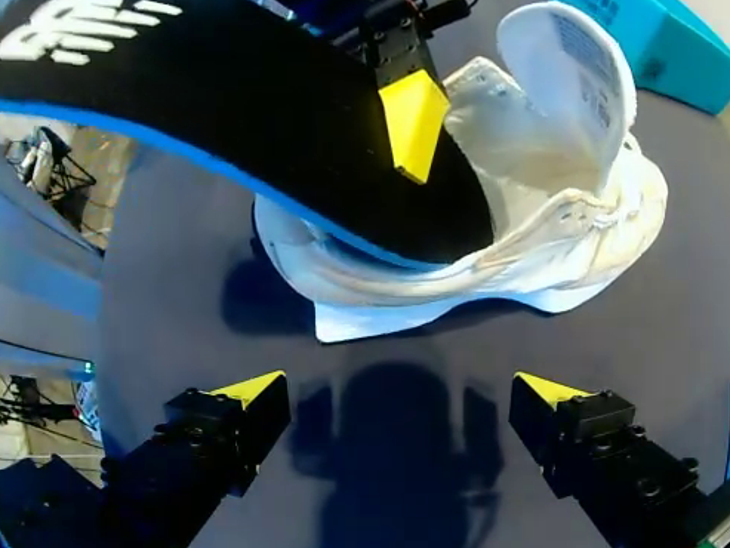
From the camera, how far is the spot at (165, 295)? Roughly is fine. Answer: 9 inches
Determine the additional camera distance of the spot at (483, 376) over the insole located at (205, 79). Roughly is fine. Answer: 5 inches
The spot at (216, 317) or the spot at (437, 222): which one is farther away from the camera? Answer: the spot at (216, 317)
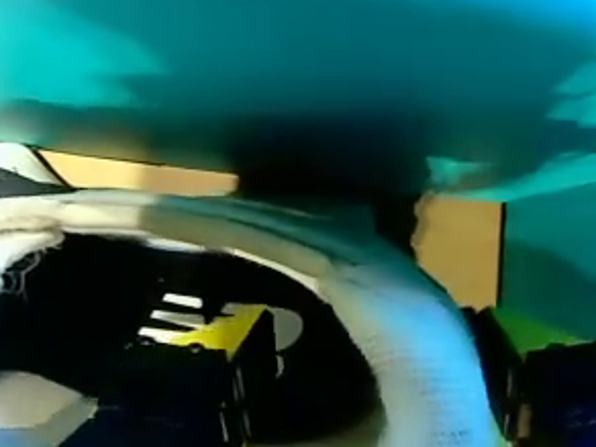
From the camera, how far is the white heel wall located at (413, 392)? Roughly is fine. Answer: 2 inches
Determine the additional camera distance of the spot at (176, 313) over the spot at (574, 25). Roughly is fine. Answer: 4 inches
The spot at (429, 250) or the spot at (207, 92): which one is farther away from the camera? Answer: the spot at (429, 250)
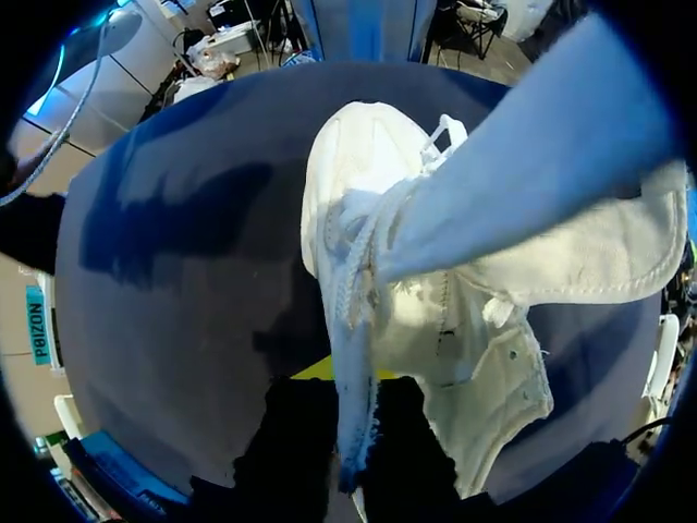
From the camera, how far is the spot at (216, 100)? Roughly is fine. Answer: 8 inches
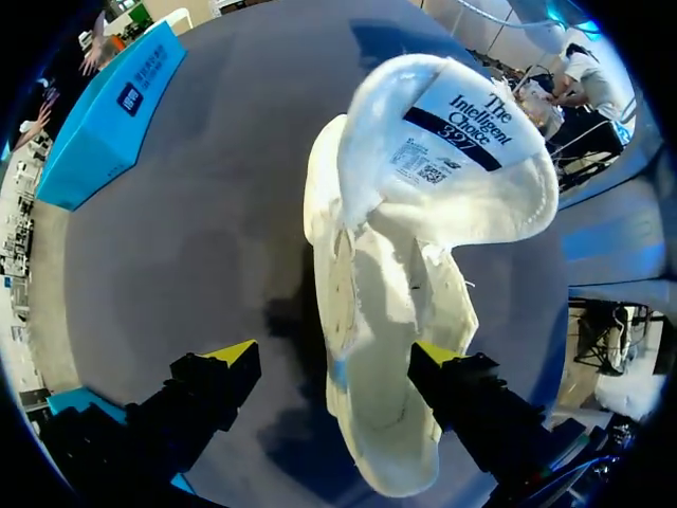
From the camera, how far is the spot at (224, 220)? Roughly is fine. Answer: 8 inches
